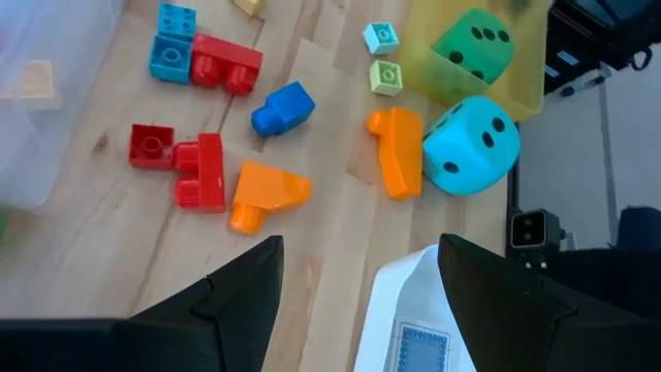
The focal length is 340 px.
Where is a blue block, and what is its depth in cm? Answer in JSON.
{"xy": [283, 109], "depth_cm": 31.6}
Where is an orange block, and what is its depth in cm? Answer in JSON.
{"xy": [266, 193], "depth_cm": 28.7}
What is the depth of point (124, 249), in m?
0.26
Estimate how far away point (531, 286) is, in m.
0.07
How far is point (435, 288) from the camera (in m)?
0.34
